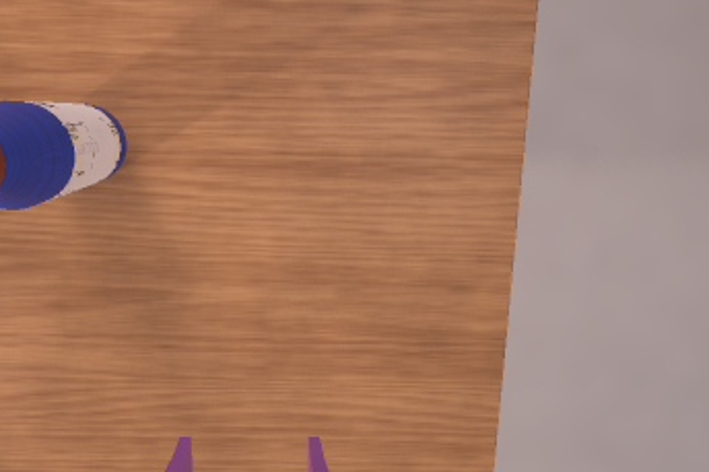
Q: In the wrist camera image, what side-to-side and up-down translation aligns the tool tip with the bottle? Use a full sentence.
A: To point right at the bottle, I need to shift 0.100 m left and 0.056 m up.
Q: how far do my fingers have to go to hit pixel (320, 118), each way
Use a full sentence.
A: In the tool frame, pixel (320, 118) is offset from the fingertips by 0.034 m right, 0.070 m up and 0.260 m forward.
Q: Fingertips to pixel (271, 318): how far? Use a full sentence.
A: The straight-line distance between the gripper tips and pixel (271, 318) is 0.269 m.
Q: How far forward of the tool tip is the bottle, along the tool axis? Use a full sentence.
A: Along the gripper's pointing direction, the bottle lies ahead of the fingertips by 0.128 m.
